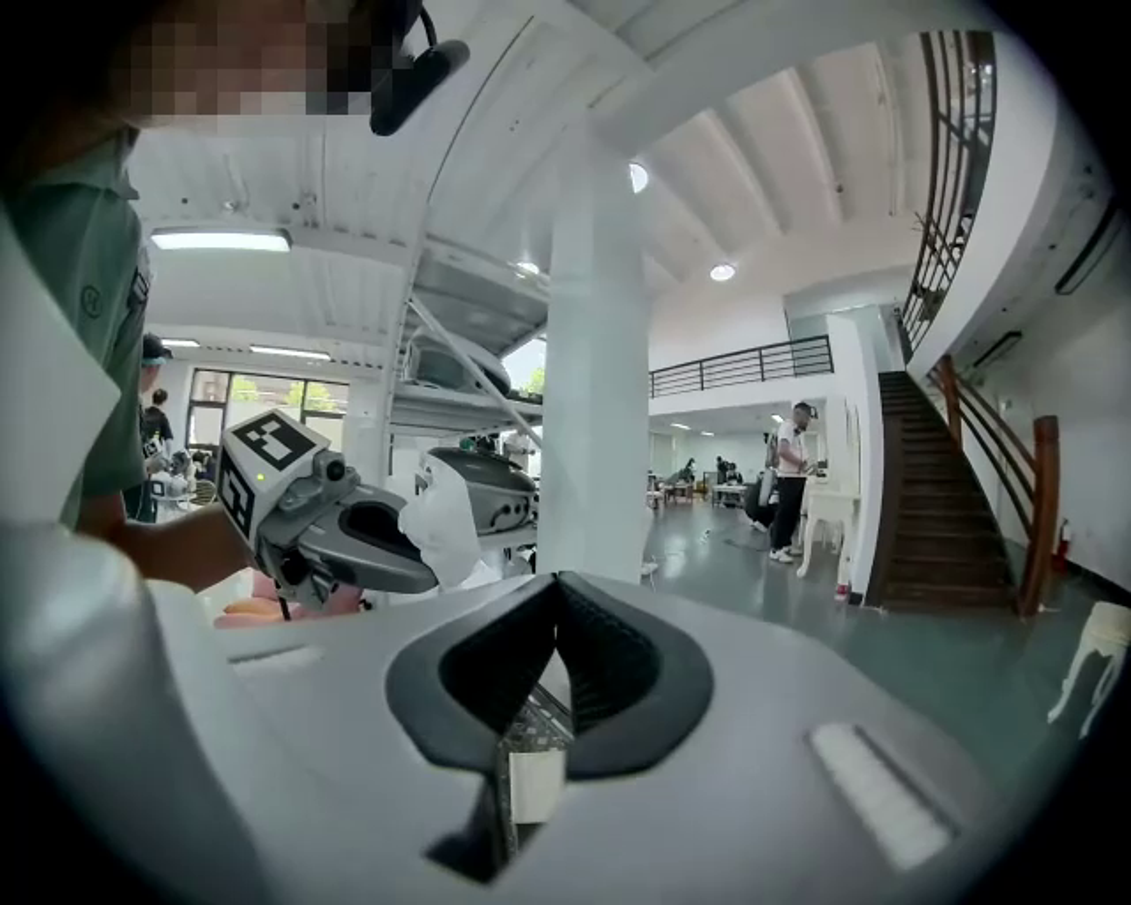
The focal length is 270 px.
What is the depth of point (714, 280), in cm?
539.1
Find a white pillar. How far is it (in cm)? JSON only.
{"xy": [594, 456], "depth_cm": 70.3}
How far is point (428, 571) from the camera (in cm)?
16.0
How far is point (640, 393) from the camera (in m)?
0.811
